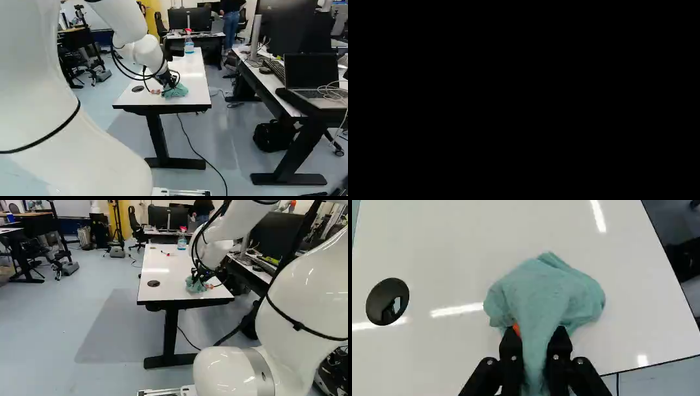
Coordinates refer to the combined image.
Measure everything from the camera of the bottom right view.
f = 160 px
Q1. Quick one: is the dark disc at [386, 301] under 6 in wide? Answer yes or no.
A1. yes

Q2. The dark disc at [386, 301] is how far from the camera?
A2. roughly 10.8 in

